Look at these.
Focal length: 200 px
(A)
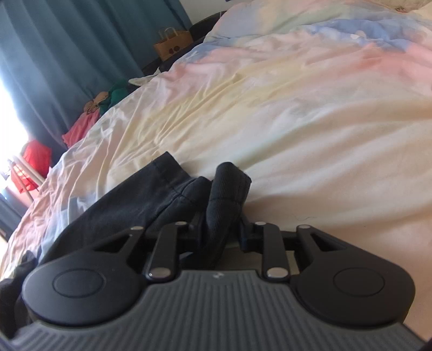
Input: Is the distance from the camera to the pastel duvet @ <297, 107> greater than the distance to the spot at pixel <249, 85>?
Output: no
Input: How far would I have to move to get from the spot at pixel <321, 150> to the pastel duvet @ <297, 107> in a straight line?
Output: They're about 7.8 centimeters apart.
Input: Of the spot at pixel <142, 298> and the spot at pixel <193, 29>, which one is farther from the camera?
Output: The spot at pixel <193, 29> is deeper.
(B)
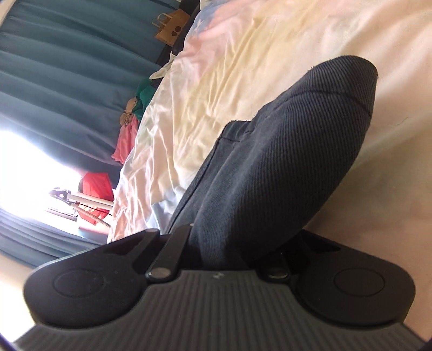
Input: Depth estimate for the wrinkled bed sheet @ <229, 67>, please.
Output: About 34.6 centimeters from the camera.
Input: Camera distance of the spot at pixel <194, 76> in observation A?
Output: Looks like 51.6 centimeters.
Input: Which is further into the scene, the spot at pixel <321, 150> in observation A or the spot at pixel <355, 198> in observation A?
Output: That's the spot at pixel <321, 150> in observation A.
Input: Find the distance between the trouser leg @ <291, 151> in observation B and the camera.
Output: Close to 6.1 centimeters.
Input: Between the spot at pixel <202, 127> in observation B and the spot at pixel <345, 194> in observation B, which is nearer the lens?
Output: The nearer one is the spot at pixel <345, 194> in observation B.
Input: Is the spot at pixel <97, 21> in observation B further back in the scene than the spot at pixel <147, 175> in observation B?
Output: yes
